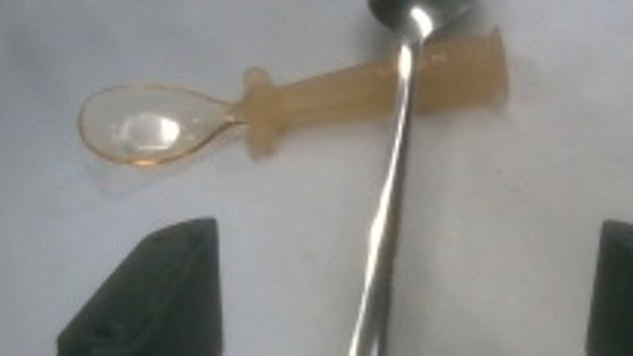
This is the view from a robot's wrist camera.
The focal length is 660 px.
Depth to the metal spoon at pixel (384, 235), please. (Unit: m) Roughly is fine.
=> It's roughly 0.17 meters from the lens.
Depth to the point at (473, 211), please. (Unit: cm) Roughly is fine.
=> Somewhere near 17 centimeters.
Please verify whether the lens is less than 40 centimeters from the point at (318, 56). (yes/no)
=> Yes.
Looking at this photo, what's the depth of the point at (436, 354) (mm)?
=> I'd say 153 millimeters.
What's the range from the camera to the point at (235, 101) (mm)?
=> Approximately 208 millimeters.
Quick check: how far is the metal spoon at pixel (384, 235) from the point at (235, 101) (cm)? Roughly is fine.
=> Around 7 centimeters.
